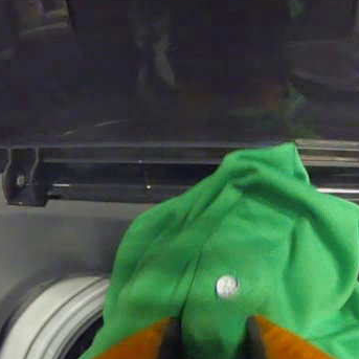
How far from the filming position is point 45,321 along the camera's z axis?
0.664ft

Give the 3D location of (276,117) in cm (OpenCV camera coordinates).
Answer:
(5.1, -3.8, 17.4)

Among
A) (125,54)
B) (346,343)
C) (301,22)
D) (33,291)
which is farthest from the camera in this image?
(33,291)

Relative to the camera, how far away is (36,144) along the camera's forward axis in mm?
203

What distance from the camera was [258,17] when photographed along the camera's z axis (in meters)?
0.147

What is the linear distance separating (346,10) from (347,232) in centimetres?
12.2

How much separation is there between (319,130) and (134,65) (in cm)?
10.7

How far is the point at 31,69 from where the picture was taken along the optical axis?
7.06 inches

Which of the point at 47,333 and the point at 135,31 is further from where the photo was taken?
the point at 47,333

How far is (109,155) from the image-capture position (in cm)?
19.8

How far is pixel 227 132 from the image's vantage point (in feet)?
0.605

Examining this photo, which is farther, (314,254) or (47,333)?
(47,333)

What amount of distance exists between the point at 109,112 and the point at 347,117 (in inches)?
5.18

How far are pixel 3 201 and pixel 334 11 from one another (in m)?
0.224

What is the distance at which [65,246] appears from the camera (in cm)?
20.8

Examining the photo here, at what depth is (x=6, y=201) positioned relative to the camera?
19.7 cm

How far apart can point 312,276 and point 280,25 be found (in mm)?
135

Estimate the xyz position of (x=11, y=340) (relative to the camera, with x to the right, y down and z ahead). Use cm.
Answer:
(-11.8, 12.3, 18.8)

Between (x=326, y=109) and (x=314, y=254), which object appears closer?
(x=314, y=254)

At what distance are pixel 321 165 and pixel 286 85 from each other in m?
0.056

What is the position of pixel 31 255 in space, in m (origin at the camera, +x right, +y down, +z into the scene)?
(-0.102, 0.058, 0.212)

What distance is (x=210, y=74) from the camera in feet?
0.552

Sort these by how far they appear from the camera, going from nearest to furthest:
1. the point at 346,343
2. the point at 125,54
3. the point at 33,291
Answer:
the point at 346,343 < the point at 125,54 < the point at 33,291
